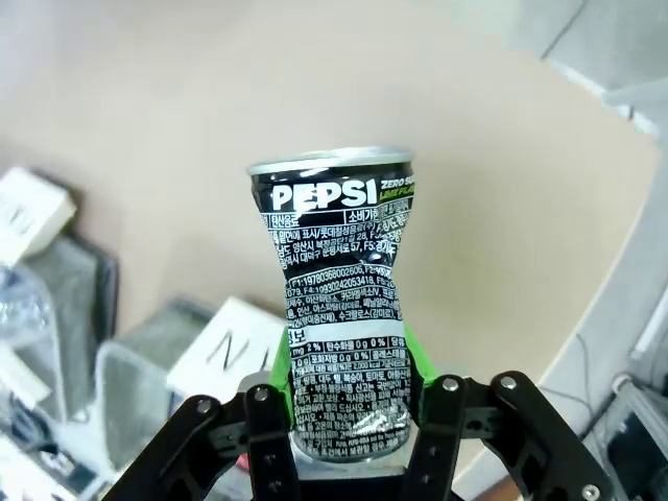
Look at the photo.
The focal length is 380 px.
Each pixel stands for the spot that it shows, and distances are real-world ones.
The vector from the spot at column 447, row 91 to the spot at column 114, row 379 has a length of 15.4 inches.
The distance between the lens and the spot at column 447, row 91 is 10.5 inches.
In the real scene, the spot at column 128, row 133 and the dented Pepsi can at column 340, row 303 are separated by 12.9 inches, point to point.
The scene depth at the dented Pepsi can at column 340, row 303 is 4.6 inches.
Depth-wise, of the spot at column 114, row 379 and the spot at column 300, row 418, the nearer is the spot at column 300, row 418.
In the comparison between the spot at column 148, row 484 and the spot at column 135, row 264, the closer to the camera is the spot at column 148, row 484.
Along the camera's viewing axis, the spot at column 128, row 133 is 13.0 inches out.
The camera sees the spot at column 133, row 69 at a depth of 12.3 inches.
